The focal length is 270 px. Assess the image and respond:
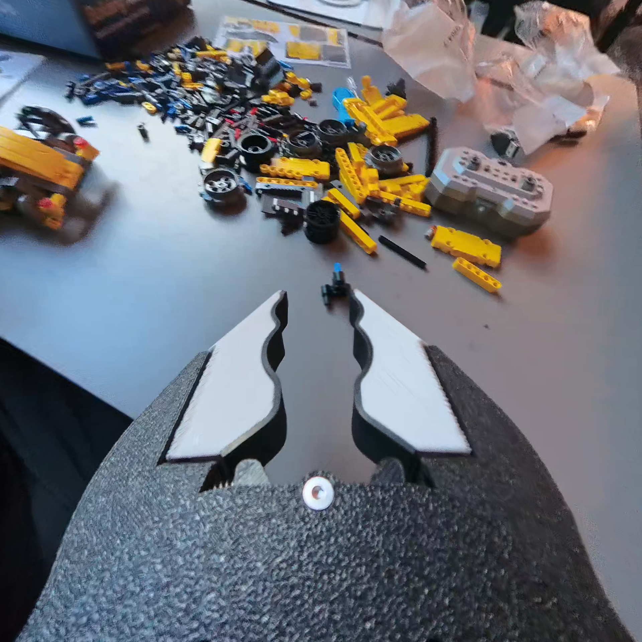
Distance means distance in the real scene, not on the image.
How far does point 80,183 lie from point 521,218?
1.263 ft

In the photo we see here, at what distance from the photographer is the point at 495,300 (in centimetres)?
22.0

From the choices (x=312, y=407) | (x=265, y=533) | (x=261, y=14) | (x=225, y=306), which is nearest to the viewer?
(x=265, y=533)

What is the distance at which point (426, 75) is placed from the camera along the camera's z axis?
0.346 meters

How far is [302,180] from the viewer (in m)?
0.255

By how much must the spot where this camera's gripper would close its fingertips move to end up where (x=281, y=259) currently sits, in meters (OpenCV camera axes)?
(-0.032, -0.036, 0.068)

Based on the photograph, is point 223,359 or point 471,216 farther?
point 471,216

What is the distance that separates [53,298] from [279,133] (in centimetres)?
25.4

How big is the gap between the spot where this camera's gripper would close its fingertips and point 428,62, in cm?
37.5

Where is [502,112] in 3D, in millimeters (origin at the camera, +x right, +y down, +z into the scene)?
(217, -250, 323)

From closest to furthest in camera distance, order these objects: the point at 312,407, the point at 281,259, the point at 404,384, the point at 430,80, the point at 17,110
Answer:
the point at 404,384 < the point at 312,407 < the point at 281,259 < the point at 17,110 < the point at 430,80

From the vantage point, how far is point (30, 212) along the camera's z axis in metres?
0.198

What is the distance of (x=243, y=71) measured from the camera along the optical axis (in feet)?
1.065

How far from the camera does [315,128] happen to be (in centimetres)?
29.3

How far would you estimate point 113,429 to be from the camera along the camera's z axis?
0.222 meters

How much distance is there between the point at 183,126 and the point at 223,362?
1.011 feet

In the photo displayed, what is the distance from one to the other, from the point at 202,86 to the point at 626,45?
12.870ft

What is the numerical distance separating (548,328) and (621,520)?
12.3 cm

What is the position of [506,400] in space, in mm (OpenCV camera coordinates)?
(126, 54, 183)

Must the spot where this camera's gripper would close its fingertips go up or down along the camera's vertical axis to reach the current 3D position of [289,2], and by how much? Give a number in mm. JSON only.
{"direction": "up", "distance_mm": 530}

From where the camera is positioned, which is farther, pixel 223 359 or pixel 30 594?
pixel 30 594

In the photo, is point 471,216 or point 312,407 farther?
point 471,216

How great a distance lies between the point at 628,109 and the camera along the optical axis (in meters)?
0.390

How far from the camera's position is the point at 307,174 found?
10.16 inches

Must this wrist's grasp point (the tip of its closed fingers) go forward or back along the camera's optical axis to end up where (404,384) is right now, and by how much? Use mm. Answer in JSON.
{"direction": "back", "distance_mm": 72}

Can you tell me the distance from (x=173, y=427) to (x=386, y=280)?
0.186 metres

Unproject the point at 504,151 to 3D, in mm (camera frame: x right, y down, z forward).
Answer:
(208, -193, 306)
